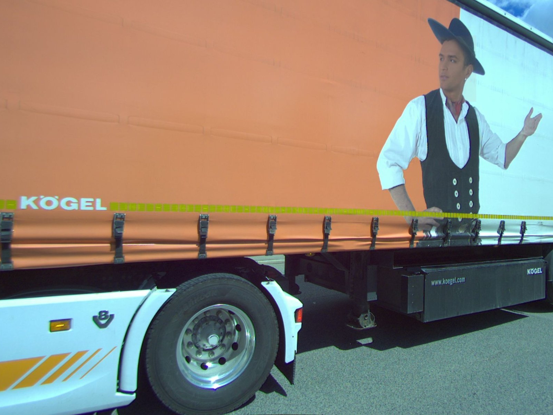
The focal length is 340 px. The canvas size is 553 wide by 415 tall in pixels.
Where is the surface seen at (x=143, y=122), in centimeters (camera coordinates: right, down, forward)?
(-86, -53, 225)

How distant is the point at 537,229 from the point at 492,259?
720mm

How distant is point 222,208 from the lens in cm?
241

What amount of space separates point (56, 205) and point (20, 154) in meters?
0.37

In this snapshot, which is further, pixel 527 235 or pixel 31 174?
pixel 527 235

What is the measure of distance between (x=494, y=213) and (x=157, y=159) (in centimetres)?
410

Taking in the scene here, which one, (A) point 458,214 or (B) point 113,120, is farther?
(A) point 458,214

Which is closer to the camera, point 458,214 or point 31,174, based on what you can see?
point 31,174

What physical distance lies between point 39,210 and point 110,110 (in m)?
0.69

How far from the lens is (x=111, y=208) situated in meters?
2.16

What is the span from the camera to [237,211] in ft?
8.15

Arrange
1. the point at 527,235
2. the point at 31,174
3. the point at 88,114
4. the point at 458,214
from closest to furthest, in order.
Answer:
the point at 88,114, the point at 31,174, the point at 458,214, the point at 527,235

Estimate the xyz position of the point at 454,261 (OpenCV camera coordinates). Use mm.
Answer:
(2463, 724, 4632)

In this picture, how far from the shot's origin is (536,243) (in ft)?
17.4

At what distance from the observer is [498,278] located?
13.8 feet

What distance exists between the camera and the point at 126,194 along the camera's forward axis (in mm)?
2189

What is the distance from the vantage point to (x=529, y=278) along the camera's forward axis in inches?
192

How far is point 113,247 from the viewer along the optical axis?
7.13 feet

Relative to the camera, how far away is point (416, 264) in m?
4.26

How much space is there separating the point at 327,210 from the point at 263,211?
0.66 metres

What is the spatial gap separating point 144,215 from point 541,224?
211 inches

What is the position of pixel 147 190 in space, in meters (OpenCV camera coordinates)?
(-0.84, -0.11, 2.25)

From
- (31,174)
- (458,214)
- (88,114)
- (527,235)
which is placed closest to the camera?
(88,114)
